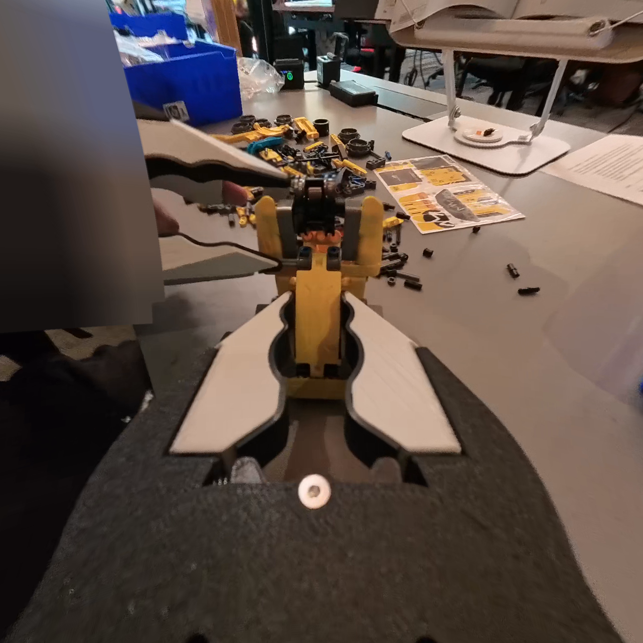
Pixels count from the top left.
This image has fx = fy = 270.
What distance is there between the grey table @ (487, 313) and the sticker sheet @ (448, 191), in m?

Approximately 0.212 m.

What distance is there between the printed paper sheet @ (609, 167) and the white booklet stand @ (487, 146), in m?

Approximately 0.160 m.

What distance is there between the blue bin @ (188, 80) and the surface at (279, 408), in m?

Approximately 0.664 m.

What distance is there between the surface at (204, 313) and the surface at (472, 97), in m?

Approximately 3.637 m.

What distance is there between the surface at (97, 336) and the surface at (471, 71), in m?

Approximately 2.815 m.

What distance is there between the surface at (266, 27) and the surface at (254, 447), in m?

Approximately 1.940 m.

